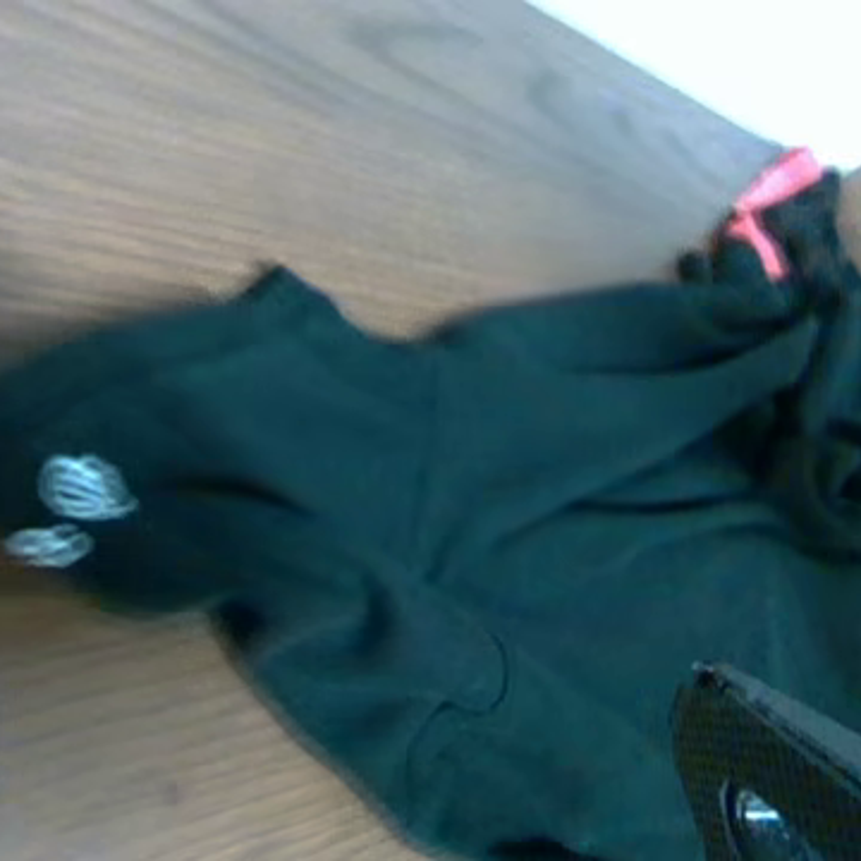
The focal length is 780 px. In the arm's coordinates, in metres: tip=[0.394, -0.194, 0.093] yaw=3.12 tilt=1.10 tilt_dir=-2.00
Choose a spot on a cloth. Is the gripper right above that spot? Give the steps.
Cloth: pixel (572, 498)
Where the gripper would land: (44, 767)
Error right in the image ≈ 0.168 m
Error up in the image ≈ 0.100 m
Image right, in the arm's axes = (cos(yaw), sin(yaw)) = (cos(3.12), sin(3.12)) = (-1.000, 0.022)
Image up, in the arm's axes = (-sin(yaw), cos(yaw)) = (-0.022, -1.000)
Move = error right · image right + error up · image up = 0.168 · (-1.000, 0.022) + 0.100 · (-0.022, -1.000) = (-0.170, -0.096) m
New position = tip + move = (0.394, -0.194) + (-0.170, -0.096) = (0.224, -0.290) m
Length of the move = √((-0.170)² + (-0.096)²) = 0.195 m
Lined up (within 0.02 m)? 0.195 ≥ 0.02, so no
